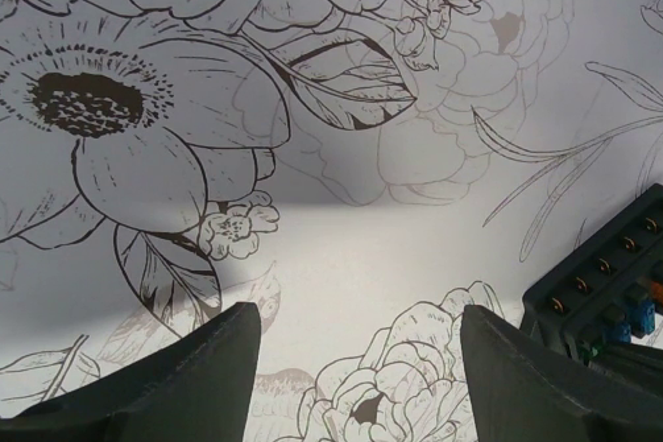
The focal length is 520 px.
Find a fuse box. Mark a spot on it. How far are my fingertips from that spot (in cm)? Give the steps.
Where the fingertips would meet: pixel (342, 313), depth ≈ 15.0 cm
Fuse box: pixel (628, 283), depth ≈ 23.1 cm
Forward = object depth − fingertip depth = 23.1 − 15.0 = 8.1 cm
Right of the fingertips ≈ 12.5 cm
Down from the fingertips ≈ -0.4 cm
Total distance = √(forward² + right² + down²) = √(8.1² + 12.5² + (-0.4)²) = 14.9 cm
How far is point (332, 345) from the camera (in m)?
0.192
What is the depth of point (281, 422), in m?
0.195
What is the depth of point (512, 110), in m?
0.188
